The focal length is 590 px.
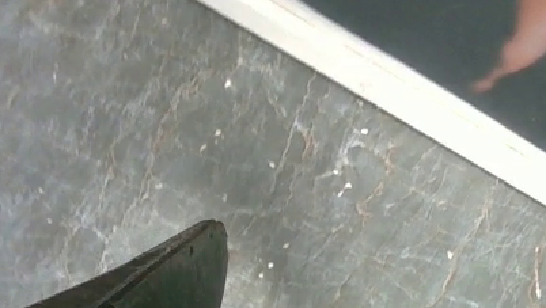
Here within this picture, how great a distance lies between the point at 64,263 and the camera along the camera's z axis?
1.067 feet

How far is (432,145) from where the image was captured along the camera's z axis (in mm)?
326

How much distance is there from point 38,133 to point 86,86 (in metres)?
0.03

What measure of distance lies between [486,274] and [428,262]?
1.52 inches

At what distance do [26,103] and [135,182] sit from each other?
2.46 inches

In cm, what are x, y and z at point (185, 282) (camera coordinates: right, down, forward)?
(-1.7, 2.6, 12.5)

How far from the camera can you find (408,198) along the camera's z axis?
32.9 cm

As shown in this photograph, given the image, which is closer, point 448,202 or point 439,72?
point 439,72

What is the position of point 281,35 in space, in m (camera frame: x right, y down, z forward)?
(0.006, -0.060, 0.305)

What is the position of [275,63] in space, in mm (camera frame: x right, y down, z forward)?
(2, -48, 318)

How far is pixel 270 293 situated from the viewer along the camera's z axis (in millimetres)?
332

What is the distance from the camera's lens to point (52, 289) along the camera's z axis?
1.071 ft

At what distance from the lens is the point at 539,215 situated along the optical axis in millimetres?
333

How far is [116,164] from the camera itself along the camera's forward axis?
1.052ft

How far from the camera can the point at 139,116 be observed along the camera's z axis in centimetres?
31.8

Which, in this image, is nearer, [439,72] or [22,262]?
[439,72]

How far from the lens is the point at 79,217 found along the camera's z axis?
0.32m

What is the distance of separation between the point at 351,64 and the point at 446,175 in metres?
0.09

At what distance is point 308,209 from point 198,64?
9.6cm

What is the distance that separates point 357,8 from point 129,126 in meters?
0.13

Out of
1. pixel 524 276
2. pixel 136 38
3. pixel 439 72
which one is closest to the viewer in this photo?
pixel 439 72

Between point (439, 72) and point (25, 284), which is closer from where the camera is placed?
point (439, 72)

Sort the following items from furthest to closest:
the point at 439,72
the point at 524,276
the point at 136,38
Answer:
the point at 524,276 > the point at 136,38 > the point at 439,72
